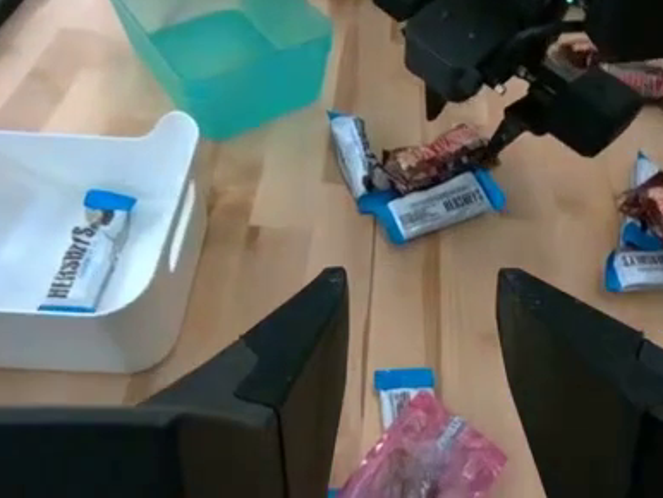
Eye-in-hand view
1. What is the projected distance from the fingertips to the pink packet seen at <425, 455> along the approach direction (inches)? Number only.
4.7
